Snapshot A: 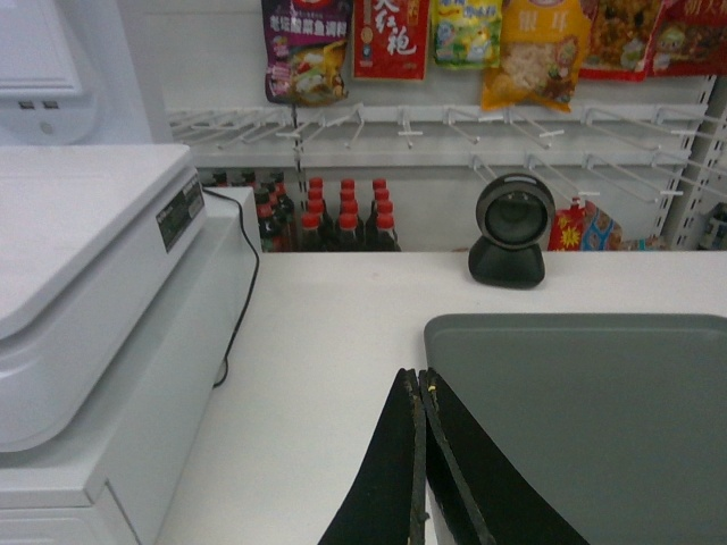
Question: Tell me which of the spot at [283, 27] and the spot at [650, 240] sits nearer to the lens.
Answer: The spot at [283, 27].

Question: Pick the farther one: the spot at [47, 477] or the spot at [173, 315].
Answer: The spot at [173, 315].

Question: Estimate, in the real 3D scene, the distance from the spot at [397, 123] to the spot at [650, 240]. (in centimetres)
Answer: Approximately 70.0 cm.

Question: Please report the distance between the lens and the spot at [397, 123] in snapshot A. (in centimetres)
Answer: Approximately 99.2 cm.

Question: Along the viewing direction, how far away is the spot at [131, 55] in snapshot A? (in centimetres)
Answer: Approximately 45.6 cm.

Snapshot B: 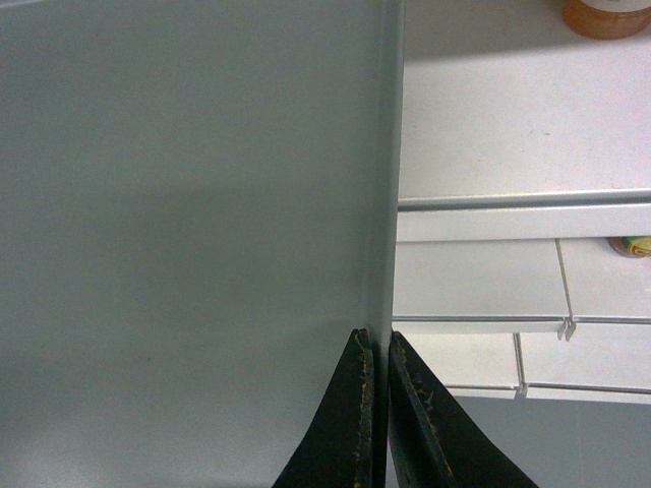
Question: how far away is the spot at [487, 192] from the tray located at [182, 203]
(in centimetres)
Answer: Approximately 19.8 cm.

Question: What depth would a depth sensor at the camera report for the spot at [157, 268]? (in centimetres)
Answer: Approximately 12.7 cm.

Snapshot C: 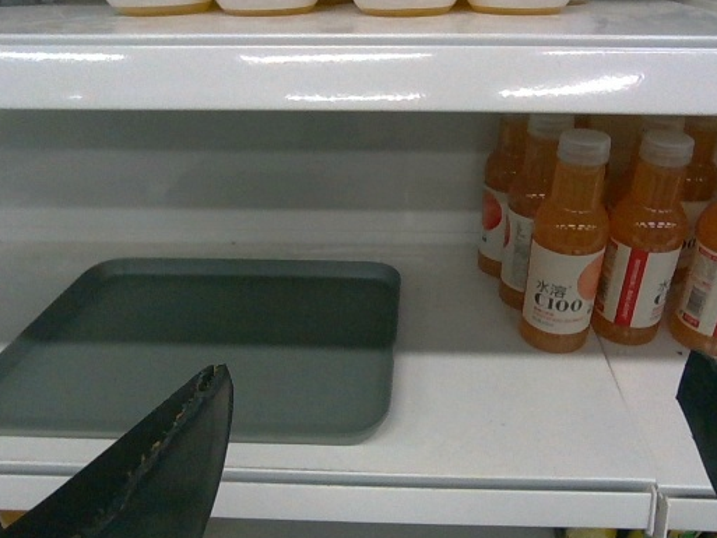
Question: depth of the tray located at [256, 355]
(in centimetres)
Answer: Approximately 50.9 cm.

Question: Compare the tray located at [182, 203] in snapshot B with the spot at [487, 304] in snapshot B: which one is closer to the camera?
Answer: The tray located at [182, 203] in snapshot B.

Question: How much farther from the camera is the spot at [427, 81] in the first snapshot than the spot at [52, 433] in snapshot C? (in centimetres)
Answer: 50.6 cm.

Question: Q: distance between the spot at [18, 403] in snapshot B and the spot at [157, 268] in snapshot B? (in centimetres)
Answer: Approximately 5.9 cm.

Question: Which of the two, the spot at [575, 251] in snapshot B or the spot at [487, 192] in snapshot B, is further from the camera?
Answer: The spot at [575, 251] in snapshot B.

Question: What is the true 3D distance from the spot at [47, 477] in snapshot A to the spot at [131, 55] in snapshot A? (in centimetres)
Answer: Approximately 40.6 cm.

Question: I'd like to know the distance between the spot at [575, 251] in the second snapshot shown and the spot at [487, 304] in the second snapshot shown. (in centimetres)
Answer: Approximately 13.8 cm.

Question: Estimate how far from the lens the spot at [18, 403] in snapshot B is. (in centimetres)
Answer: Approximately 12.5 cm.

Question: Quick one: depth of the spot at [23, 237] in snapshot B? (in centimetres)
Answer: Approximately 14.7 cm.

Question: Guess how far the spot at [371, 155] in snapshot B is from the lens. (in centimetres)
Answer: Approximately 12.8 cm.

